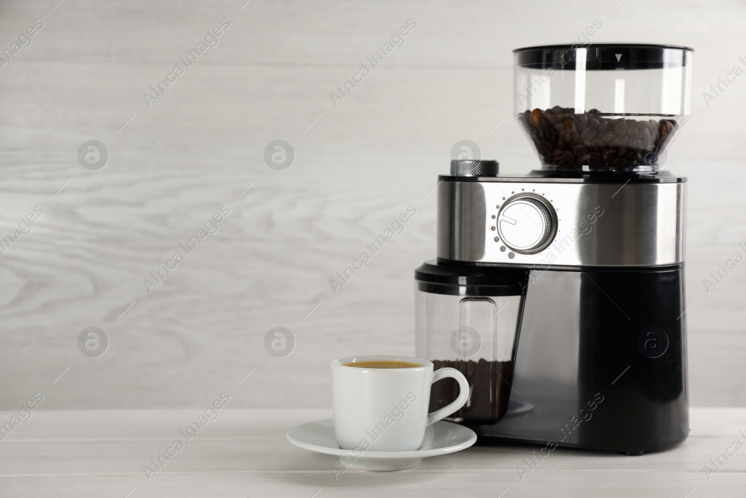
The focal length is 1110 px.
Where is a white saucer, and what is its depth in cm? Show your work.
Position in the image: (382, 460)
Opposite edges: (285, 436), (473, 444)
Apparent size = √((473 - 285)² + (444 - 436)²) = 188 px
True size ≈ 11.8 cm
Distance = focal length × true size / apparent size = 1110 × 11.8 / 188 = 69.7 cm
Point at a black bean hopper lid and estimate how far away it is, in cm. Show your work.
Position in the image: (601, 57)
Opposite edges: (516, 57), (692, 51)
Apparent size = √((692 - 516)² + (57 - 51)²) = 176 px
True size ≈ 11.7 cm
Distance = focal length × true size / apparent size = 1110 × 11.7 / 176 = 73.8 cm
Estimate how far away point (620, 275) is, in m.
0.715
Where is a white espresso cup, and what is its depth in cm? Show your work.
Position in the image: (386, 403)
Opposite edges: (333, 409), (468, 391)
Apparent size = √((468 - 333)² + (409 - 391)²) = 136 px
True size ≈ 8.4 cm
Distance = focal length × true size / apparent size = 1110 × 8.4 / 136 = 68.6 cm
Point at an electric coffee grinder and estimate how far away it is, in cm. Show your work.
Position in the image: (570, 261)
Opposite edges: (543, 452), (603, 43)
Apparent size = √((603 - 543)² + (452 - 43)²) = 413 px
True size ≈ 27.1 cm
Distance = focal length × true size / apparent size = 1110 × 27.1 / 413 = 72.8 cm
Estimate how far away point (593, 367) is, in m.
0.716
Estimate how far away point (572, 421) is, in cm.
71.8
